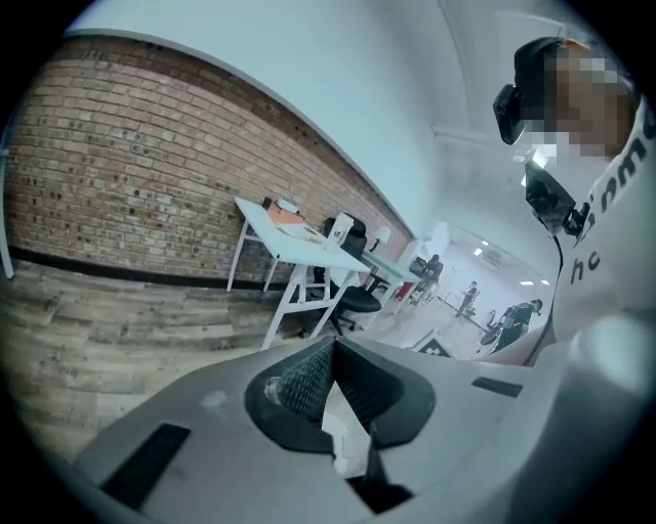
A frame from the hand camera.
[request] the depth at pixel (335, 226)?
[reply] 74cm
[request] Estimate the camera's range to pixel (433, 265).
[reply] 349cm
[request] depth of pixel (207, 233)
[reply] 89cm
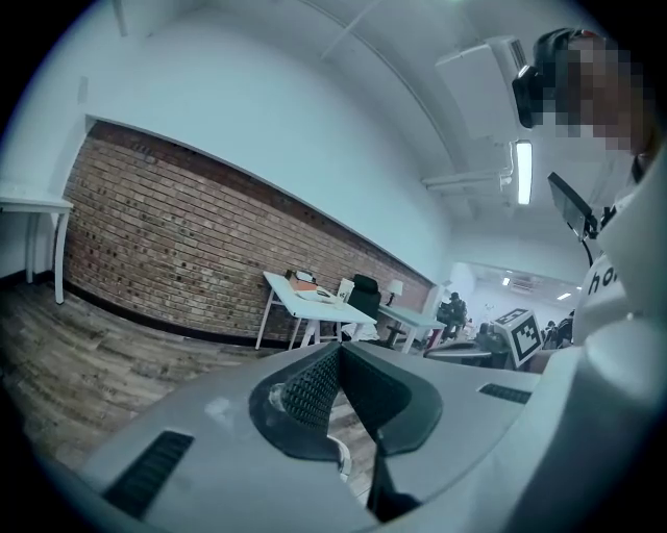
[request] the depth at pixel (402, 295)?
[reply] 264cm
[request] Estimate the camera's range to pixel (324, 248).
[reply] 159cm
[request] depth of pixel (413, 181)
[reply] 208cm
